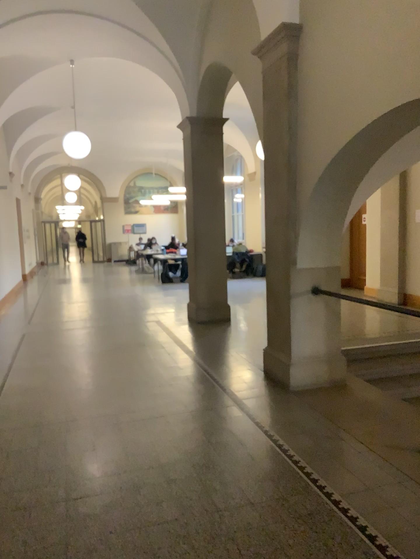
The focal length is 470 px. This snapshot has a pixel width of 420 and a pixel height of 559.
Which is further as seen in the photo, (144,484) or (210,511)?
(144,484)

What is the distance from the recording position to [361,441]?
3.28 m

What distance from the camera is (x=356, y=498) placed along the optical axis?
2.61 metres

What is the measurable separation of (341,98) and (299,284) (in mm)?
1678

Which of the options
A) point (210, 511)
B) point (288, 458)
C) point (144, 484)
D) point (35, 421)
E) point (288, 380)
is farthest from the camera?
point (288, 380)

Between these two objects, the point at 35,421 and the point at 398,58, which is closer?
the point at 398,58

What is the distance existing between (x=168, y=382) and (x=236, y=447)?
1.48 metres

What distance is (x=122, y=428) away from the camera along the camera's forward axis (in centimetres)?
361

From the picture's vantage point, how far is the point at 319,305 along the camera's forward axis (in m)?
4.45

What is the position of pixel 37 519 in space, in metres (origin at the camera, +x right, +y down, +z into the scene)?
(-0.92, 1.33, 2.52)

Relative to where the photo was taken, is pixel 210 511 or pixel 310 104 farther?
pixel 310 104

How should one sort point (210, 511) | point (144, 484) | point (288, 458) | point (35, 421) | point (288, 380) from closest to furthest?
point (210, 511) → point (144, 484) → point (288, 458) → point (35, 421) → point (288, 380)

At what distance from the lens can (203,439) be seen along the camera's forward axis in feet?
11.2

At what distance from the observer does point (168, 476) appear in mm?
2910

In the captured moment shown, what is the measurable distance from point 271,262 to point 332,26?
81.5 inches

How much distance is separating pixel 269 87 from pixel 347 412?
297 cm

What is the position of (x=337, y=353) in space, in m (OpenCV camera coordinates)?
(1.24, 0.78, 4.56)

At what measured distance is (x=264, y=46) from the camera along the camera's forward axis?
14.1 feet

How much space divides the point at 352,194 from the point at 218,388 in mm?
2177

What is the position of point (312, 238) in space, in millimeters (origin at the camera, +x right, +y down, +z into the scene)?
(954, -326, 4312)

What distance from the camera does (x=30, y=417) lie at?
3.84 metres

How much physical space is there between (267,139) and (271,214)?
0.71 m

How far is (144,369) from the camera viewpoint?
499cm
